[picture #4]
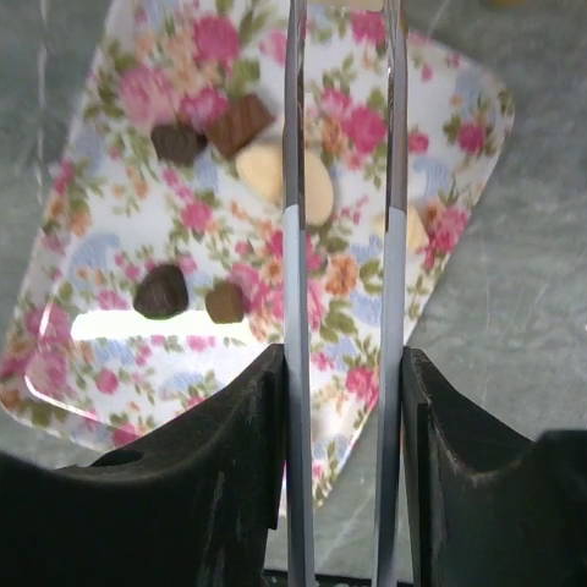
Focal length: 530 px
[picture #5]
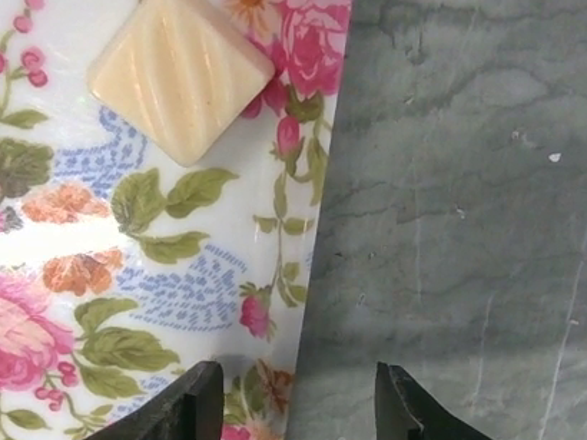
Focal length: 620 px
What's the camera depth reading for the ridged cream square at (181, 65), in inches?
4.3
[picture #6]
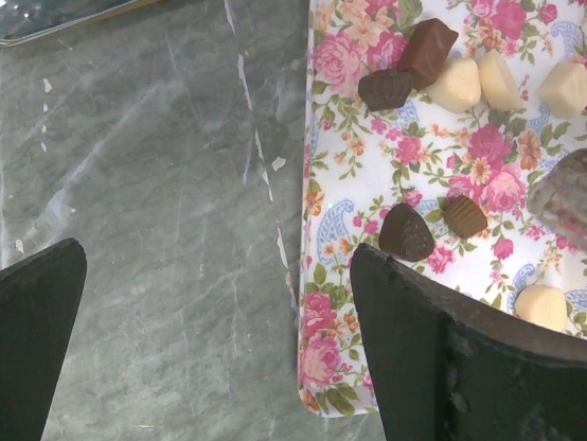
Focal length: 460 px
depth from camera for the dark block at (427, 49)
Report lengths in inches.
10.1
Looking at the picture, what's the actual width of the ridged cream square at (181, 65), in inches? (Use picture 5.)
0.9
